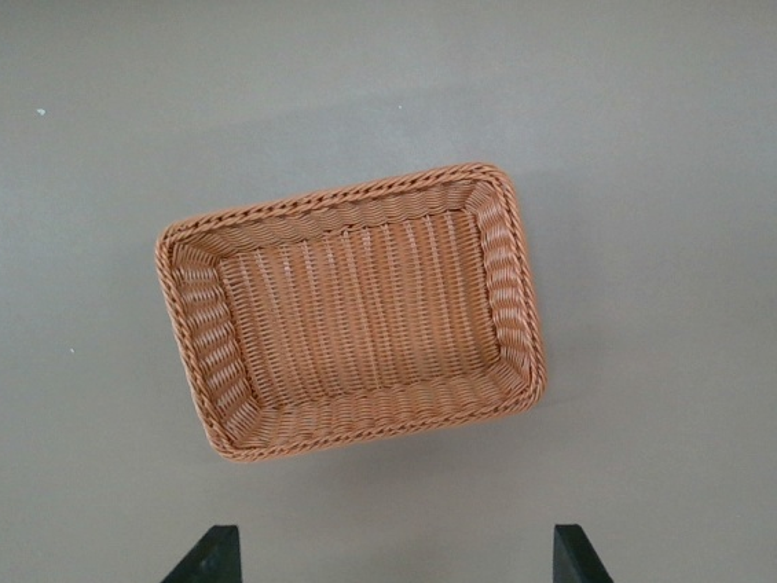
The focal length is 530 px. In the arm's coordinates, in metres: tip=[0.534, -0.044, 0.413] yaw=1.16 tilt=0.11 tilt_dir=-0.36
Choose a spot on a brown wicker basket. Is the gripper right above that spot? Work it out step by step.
Brown wicker basket: pixel (355, 312)
Where the gripper would land: (420, 317)
Gap right in the picture ≈ -0.068 m
Gap up in the picture ≈ 0.006 m
Picture right, in the arm's axes = (cos(yaw), sin(yaw)) = (cos(1.16), sin(1.16)) = (0.399, 0.917)
Picture up, in the arm's axes = (-sin(yaw), cos(yaw)) = (-0.917, 0.399)
Move = gap right * picture right + gap up * picture up = -0.068 * (0.399, 0.917) + 0.006 * (-0.917, 0.399) = (-0.033, -0.060) m
Target = tip + move = (0.534, -0.044) + (-0.033, -0.060) = (0.501, -0.104) m
Length of the move = sqrt((-0.033)^2 + (-0.060)^2) = 0.068 m
Lined up (within 0.02 m)? 0.068 >= 0.02, so no
